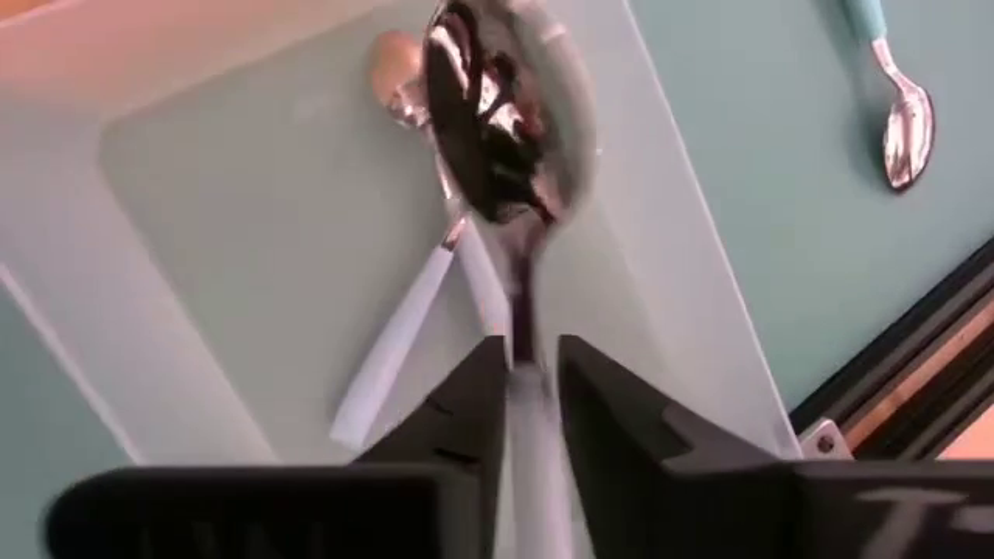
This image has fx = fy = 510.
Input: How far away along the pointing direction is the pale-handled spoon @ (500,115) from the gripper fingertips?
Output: The pale-handled spoon @ (500,115) is 2.2 centimeters ahead.
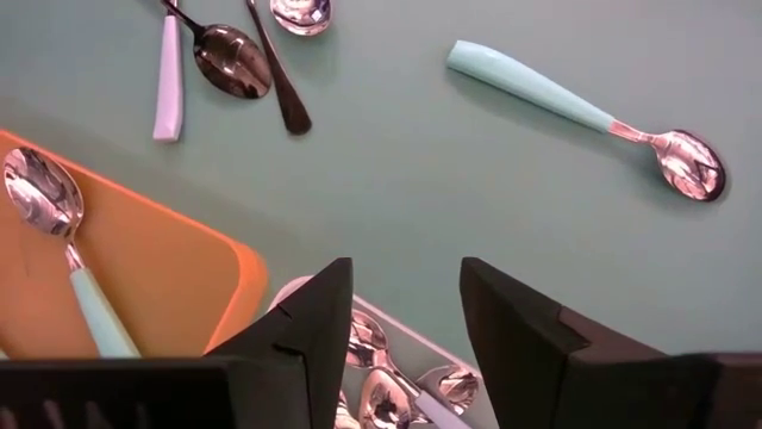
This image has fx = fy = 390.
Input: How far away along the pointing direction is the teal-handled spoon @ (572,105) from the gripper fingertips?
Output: The teal-handled spoon @ (572,105) is 15.7 centimeters ahead.
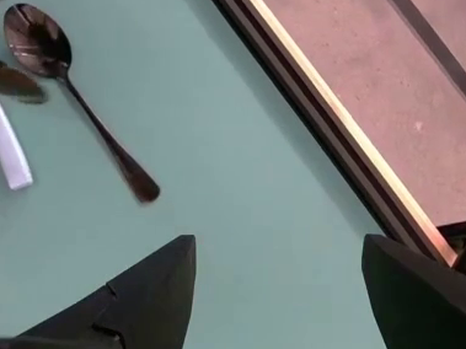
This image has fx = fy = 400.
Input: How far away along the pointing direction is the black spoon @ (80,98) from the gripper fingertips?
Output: The black spoon @ (80,98) is 21.0 centimeters ahead.
